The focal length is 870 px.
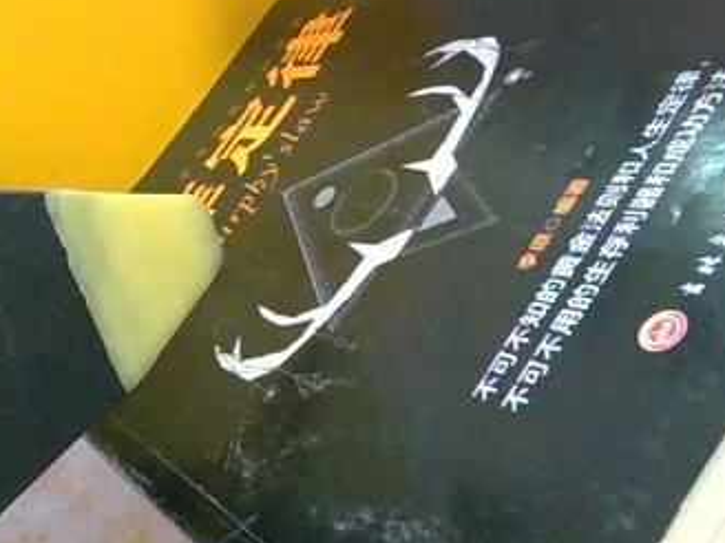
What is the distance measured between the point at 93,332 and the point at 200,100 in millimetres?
155

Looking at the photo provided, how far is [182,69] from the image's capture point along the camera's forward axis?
272 mm

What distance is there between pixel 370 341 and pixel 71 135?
150 mm

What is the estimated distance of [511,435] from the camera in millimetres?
116

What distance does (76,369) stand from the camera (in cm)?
13.5

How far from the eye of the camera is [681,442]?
0.333 ft

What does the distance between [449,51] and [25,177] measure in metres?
0.132

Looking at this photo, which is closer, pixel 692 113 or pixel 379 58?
pixel 692 113

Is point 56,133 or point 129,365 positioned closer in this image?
point 129,365

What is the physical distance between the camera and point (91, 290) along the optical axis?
13.6cm

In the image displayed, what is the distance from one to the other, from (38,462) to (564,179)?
3.74 inches

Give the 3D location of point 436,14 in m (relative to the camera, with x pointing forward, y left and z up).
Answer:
(0.205, -0.016, 0.058)

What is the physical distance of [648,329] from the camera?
113 millimetres

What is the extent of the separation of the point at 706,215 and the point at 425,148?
0.212 ft

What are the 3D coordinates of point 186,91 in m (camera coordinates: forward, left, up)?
(0.274, 0.056, 0.057)

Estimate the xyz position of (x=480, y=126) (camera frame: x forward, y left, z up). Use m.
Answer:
(0.166, -0.021, 0.026)

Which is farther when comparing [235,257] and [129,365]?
[235,257]

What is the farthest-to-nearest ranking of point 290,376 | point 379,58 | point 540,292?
point 379,58 → point 290,376 → point 540,292

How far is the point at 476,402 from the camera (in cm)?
12.3

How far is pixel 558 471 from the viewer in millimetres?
108

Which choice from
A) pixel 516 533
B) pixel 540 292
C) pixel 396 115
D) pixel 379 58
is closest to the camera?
pixel 516 533

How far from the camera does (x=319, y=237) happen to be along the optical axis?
179 mm

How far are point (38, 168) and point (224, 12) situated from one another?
0.079 meters
